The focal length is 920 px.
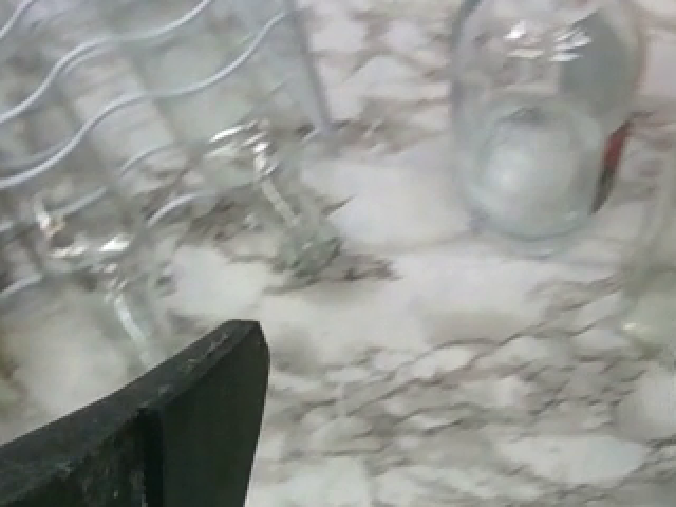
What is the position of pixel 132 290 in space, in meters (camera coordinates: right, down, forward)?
(-0.110, 0.020, 0.534)

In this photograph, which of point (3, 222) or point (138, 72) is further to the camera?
point (138, 72)

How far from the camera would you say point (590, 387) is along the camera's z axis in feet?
1.542

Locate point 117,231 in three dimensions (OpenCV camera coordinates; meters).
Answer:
(-0.122, -0.013, 0.552)

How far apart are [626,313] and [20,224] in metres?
0.341

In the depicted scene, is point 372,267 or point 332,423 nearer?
point 332,423

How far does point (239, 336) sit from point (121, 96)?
47.7 cm

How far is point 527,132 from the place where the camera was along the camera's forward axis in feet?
1.370

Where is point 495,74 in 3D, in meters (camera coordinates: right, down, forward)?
(0.070, -0.079, 0.400)

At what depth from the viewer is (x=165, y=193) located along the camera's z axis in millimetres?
557

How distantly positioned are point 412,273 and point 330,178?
79 mm

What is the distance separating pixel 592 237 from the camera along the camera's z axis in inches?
19.93

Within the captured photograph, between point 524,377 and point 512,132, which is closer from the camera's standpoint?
point 512,132

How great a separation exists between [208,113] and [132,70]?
0.060 metres

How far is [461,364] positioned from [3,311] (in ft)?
0.825

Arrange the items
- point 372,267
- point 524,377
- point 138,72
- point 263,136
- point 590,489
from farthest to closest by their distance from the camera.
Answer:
point 138,72
point 263,136
point 372,267
point 524,377
point 590,489

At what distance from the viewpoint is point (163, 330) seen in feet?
1.705

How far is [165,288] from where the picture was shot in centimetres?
53.1

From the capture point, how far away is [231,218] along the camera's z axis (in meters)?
0.545

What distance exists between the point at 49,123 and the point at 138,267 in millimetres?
117

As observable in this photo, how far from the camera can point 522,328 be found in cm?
49.0

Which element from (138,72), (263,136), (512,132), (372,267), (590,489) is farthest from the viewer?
(138,72)

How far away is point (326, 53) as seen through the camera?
0.587m
